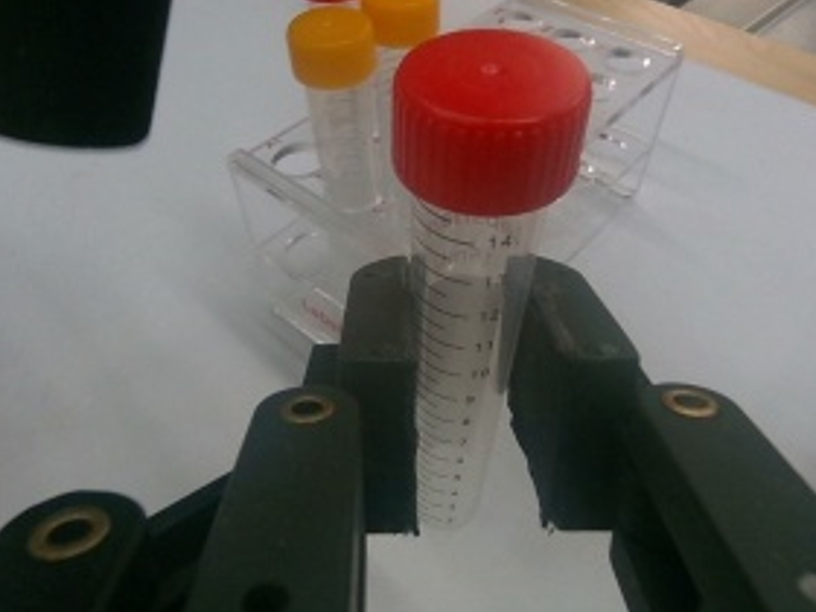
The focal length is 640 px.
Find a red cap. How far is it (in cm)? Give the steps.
Location: (491, 85)
Edges: (394, 122), (584, 122)
Size in the image = 584 - 394 = 190 px
Real size ≈ 1.8 cm
Distance from the camera = focal length × real size / size in the image = 640 × 1.8 / 190 = 6.1 cm
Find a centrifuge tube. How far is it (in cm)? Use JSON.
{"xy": [333, 56], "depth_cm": 14.6}
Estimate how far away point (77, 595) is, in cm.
4.9
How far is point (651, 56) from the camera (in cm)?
23.6
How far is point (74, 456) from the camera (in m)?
0.212
